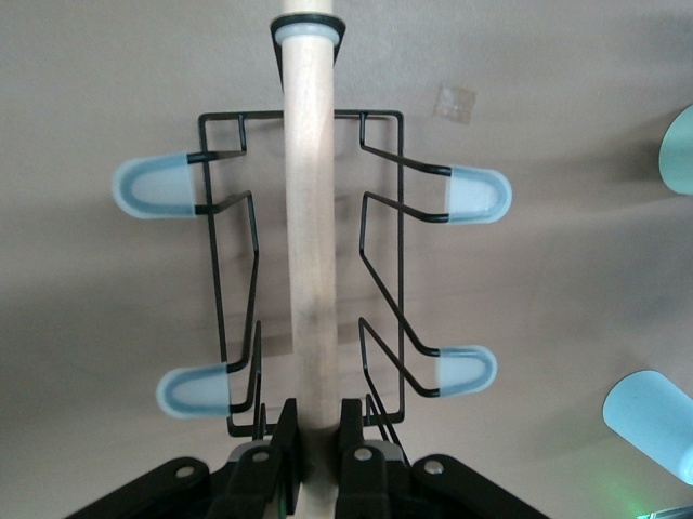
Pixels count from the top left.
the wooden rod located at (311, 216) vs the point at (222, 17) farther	The point at (222, 17)
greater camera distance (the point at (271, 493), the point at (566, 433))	The point at (566, 433)
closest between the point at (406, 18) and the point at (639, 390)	The point at (406, 18)
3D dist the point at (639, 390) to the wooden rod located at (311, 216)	45.4 cm
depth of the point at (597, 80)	31.4 cm
